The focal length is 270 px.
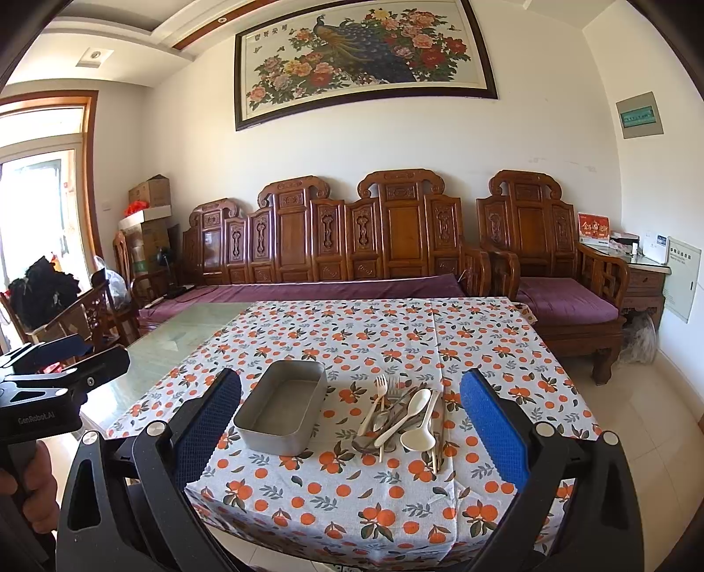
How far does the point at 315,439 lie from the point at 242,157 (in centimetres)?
193.7

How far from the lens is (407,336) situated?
71.7 centimetres

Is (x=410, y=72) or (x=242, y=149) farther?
(x=242, y=149)

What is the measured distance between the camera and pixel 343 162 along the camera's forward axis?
1.569m

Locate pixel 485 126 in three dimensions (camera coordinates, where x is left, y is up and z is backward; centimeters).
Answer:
(-83.2, 105.5, -128.2)

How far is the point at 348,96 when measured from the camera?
1.387m

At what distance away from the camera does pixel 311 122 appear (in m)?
1.515

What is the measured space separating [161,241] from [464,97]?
97.33 inches

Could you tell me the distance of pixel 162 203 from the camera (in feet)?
6.031

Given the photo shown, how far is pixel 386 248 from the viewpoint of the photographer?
157.8 centimetres

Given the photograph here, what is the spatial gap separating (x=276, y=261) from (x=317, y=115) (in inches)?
40.62

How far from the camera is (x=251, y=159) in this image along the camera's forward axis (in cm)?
168.1

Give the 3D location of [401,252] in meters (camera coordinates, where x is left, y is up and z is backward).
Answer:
(-0.301, 0.262, -1.559)

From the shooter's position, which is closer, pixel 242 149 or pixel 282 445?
pixel 282 445

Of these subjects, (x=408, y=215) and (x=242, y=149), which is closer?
(x=408, y=215)

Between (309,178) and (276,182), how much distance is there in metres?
0.248

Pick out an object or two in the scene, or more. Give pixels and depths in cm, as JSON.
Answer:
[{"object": "empty grey metal tray", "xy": [281, 407], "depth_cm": 49.3}, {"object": "white spoon", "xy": [417, 434], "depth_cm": 38.9}, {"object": "cream fork", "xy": [375, 404], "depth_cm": 47.1}, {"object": "orange-print cloth", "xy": [375, 334], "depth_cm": 74.6}, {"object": "armchair", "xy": [559, 290], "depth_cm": 108.5}]

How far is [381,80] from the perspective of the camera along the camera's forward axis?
51.22 inches
